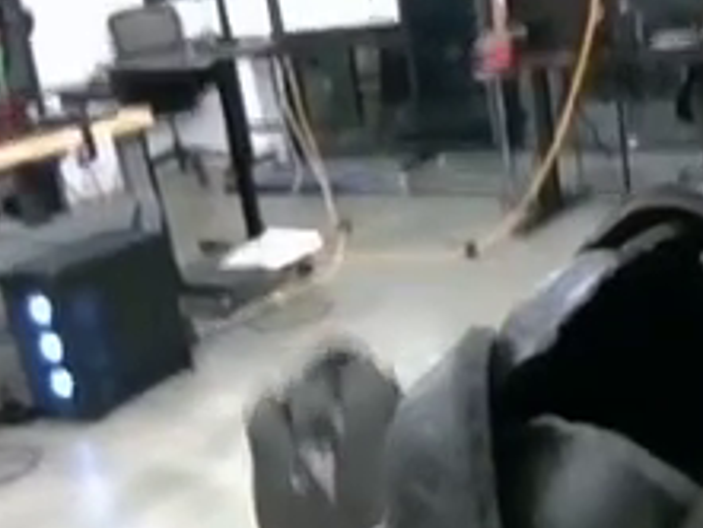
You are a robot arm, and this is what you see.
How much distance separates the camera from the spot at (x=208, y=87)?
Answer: 4.11 m
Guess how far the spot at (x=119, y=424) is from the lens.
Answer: 3.29 m
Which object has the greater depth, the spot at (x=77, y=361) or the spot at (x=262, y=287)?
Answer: the spot at (x=262, y=287)
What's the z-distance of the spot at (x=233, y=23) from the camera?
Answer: 4.19 m
